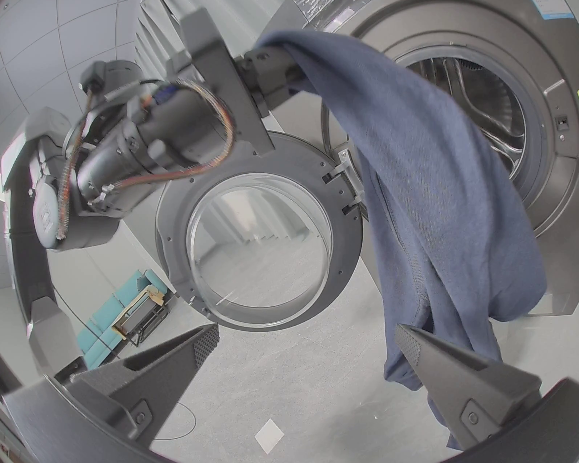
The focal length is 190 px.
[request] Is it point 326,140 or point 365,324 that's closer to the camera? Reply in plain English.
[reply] That's point 326,140.
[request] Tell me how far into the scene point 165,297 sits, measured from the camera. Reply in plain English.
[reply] Estimated at 257.0 centimeters.
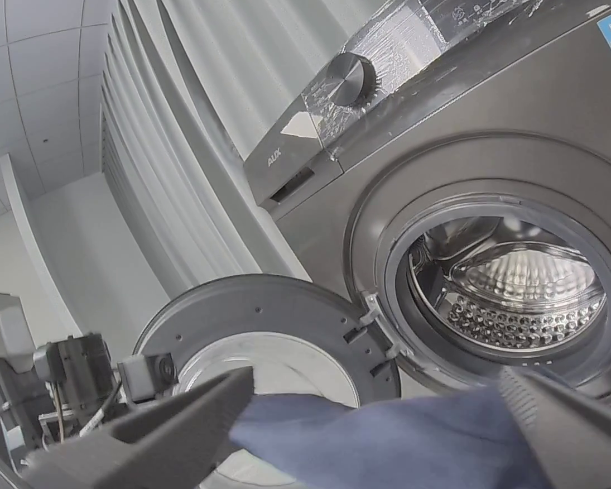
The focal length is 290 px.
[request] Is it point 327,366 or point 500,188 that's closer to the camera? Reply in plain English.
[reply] That's point 500,188.
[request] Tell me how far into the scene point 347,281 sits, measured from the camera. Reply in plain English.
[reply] Estimated at 47.6 centimeters.
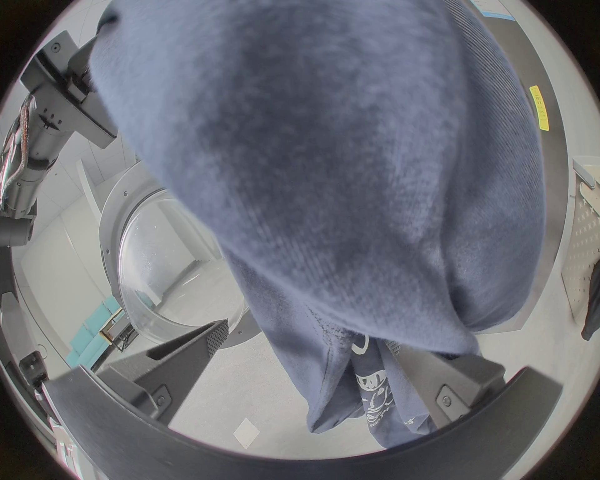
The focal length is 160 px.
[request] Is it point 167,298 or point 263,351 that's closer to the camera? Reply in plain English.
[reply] That's point 167,298.
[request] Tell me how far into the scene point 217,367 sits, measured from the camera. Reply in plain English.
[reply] Estimated at 56.9 centimeters.
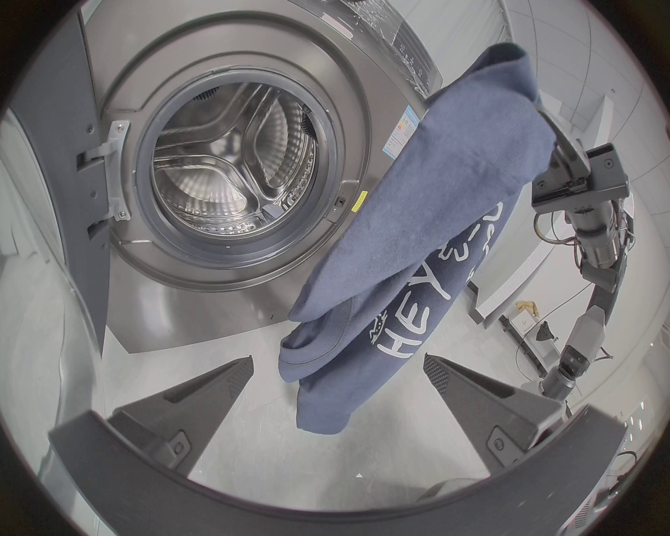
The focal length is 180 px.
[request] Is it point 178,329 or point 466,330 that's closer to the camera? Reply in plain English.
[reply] That's point 178,329.
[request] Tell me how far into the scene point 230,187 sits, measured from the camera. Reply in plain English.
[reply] Estimated at 47.8 centimeters.
